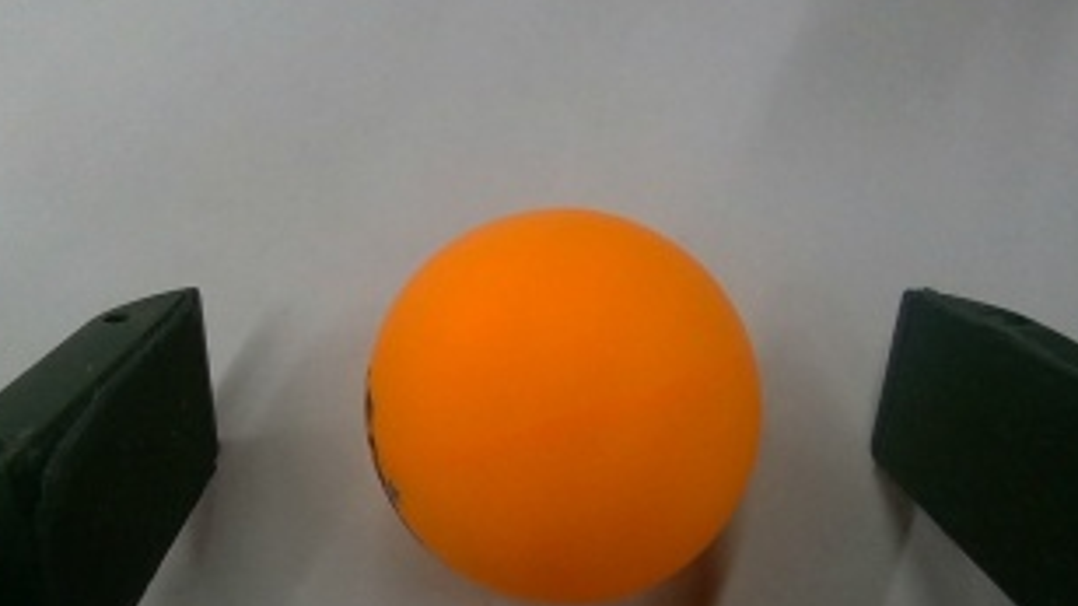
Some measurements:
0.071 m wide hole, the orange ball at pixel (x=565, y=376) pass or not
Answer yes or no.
yes
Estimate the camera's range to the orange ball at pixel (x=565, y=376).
0.063 m
